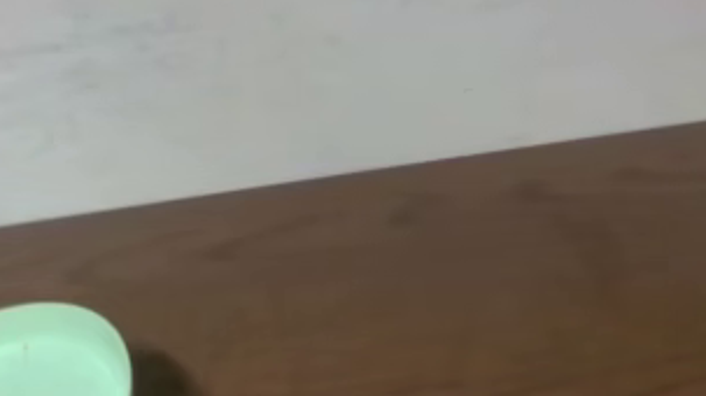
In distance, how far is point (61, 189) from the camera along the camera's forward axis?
637 mm

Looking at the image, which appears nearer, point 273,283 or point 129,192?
point 273,283

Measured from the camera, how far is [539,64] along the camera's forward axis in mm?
605

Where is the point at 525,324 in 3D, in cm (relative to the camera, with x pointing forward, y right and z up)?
(41.4, 9.5, -7.1)

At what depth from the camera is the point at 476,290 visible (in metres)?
0.453

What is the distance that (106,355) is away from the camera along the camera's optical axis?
37.5 cm

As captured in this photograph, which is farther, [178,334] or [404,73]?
[404,73]

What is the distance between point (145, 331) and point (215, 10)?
251 millimetres

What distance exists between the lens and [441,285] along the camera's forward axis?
464mm

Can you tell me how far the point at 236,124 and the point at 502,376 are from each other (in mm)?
329

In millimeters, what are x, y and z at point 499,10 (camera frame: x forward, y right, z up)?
(588, 110, 139)

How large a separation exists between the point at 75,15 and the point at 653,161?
0.446 m

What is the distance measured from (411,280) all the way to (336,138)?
18.7 centimetres

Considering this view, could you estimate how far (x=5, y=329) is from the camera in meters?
0.407

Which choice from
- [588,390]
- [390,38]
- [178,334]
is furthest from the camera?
[390,38]

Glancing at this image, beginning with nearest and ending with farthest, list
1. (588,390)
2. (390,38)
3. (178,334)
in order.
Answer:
1. (588,390)
2. (178,334)
3. (390,38)

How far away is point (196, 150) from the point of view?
625mm

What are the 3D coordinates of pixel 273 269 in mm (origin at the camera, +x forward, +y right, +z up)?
(515, -54, -49)

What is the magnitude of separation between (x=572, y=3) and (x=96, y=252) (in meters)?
0.408

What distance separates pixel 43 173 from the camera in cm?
63.0

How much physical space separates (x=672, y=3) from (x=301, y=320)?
0.374 metres

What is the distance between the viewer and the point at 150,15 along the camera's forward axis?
579 millimetres
